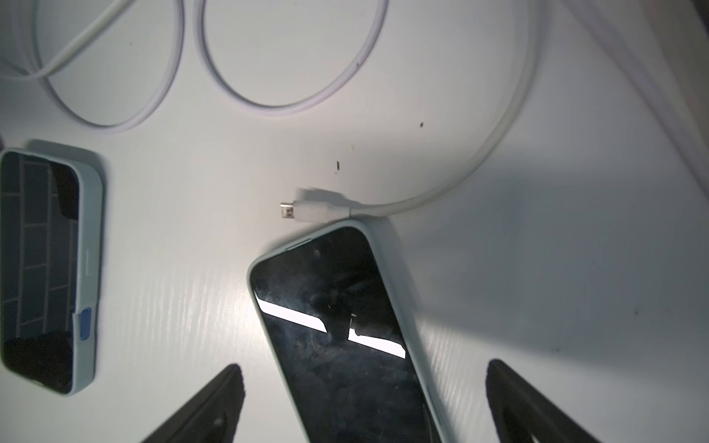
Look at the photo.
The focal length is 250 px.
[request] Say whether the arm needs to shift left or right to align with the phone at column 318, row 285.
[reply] Left.
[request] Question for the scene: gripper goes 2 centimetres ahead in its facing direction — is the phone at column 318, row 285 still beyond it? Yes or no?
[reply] Yes.
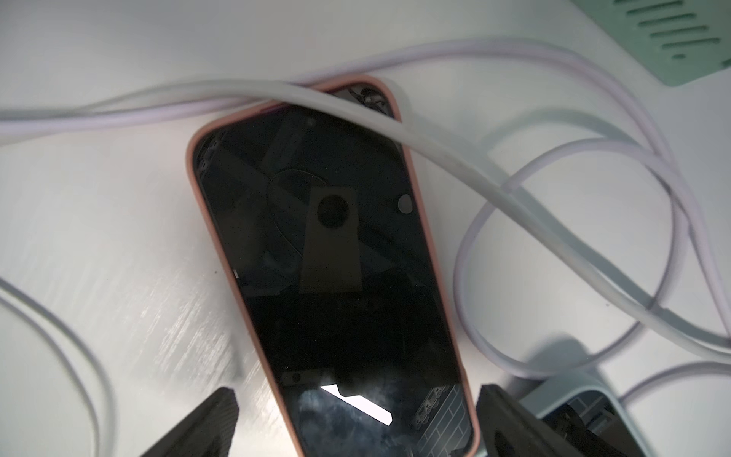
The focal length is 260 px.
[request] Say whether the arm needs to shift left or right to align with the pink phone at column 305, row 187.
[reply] Left.
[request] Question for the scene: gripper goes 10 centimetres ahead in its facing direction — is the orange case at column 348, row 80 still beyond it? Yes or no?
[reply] No.
